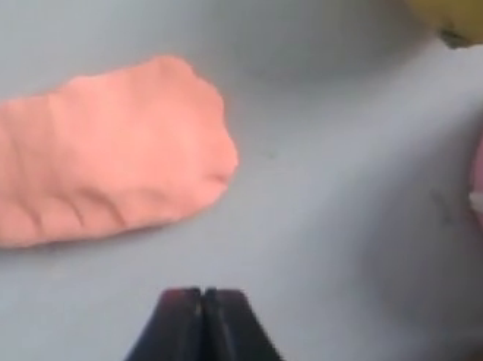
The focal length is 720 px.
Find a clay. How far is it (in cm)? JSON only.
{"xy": [122, 151], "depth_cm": 19.0}
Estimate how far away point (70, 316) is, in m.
0.20
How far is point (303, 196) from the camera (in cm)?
20.8
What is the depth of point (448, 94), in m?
0.21
